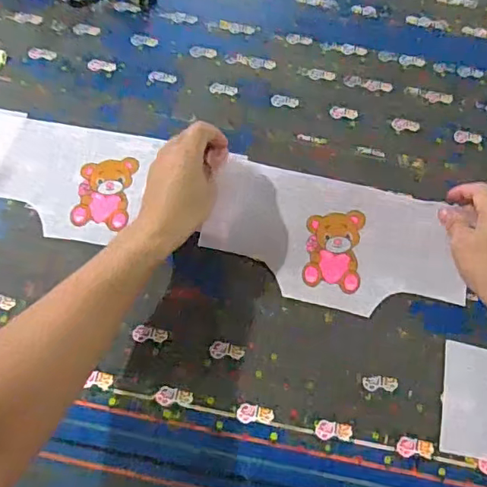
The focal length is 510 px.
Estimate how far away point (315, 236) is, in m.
0.522
